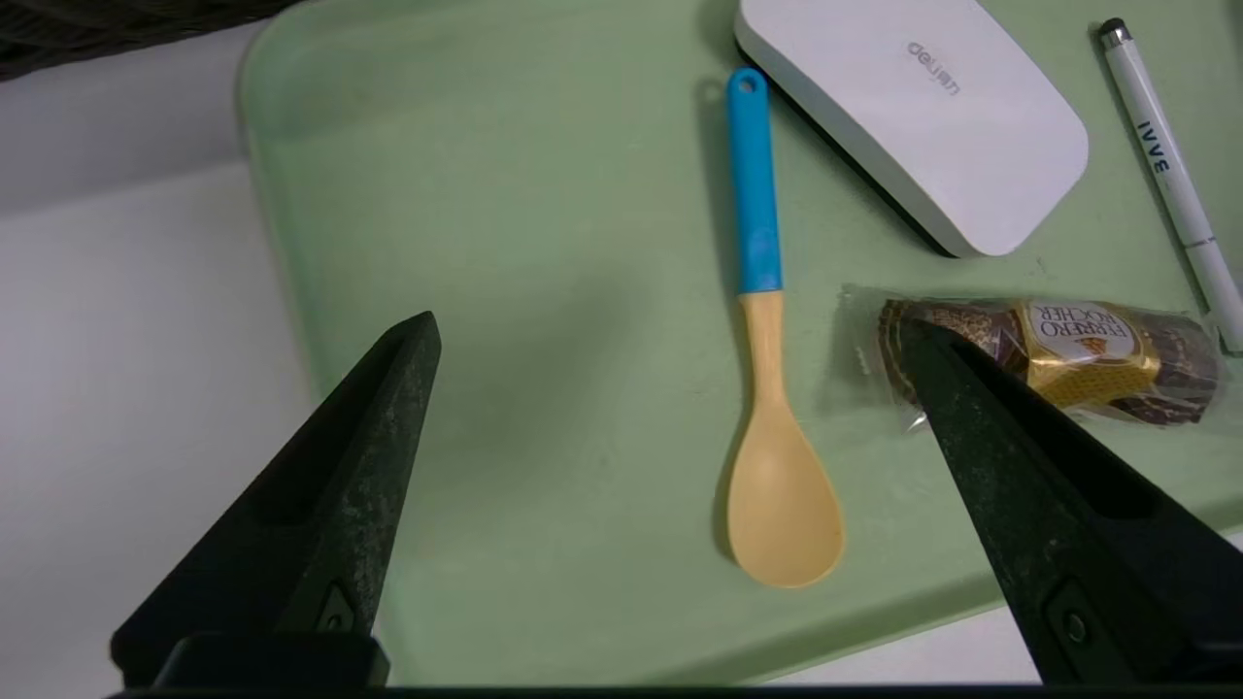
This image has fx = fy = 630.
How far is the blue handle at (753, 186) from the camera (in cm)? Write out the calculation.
Physical size ≈ 7.7 cm
Endpoints: (746, 68), (761, 292)
Size in pixels = √((761 - 746)² + (292 - 68)²) = 225 px
Distance = focal length × physical size / size in pixels = 630 × 7.7 / 225 = 21.6 cm
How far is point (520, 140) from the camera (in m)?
0.227
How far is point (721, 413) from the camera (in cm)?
22.9
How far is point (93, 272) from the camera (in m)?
0.219
